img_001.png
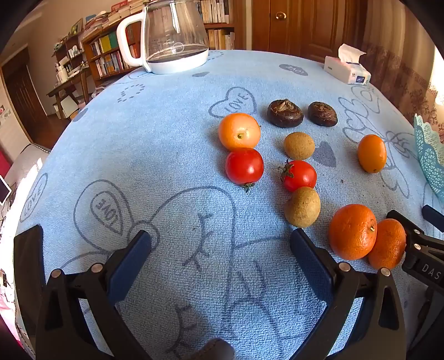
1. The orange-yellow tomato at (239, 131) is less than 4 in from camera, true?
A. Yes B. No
B
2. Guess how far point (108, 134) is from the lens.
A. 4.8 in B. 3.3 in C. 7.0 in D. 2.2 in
C
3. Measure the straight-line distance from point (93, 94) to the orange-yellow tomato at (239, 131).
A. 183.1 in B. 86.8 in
B
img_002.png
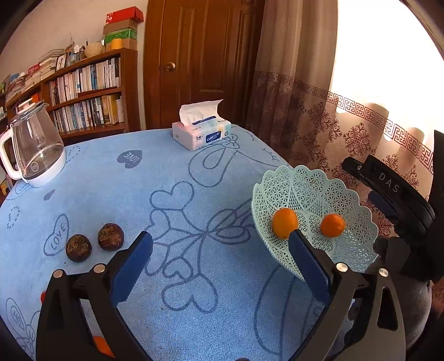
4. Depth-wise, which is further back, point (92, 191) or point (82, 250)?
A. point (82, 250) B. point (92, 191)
B
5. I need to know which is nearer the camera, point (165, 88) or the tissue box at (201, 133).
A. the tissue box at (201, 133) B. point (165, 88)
A
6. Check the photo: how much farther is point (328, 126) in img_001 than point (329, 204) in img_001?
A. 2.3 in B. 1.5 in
A
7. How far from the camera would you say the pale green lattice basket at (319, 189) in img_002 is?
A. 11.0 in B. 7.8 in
A
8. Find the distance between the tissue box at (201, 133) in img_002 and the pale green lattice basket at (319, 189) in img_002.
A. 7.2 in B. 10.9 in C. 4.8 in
B
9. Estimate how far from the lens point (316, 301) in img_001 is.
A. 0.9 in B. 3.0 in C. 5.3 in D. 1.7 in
B
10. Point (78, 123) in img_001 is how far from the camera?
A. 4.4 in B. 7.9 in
B
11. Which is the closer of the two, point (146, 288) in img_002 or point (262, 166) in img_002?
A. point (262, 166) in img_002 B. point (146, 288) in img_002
B
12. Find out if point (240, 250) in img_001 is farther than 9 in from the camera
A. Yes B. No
B
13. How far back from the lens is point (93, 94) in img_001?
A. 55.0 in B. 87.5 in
A
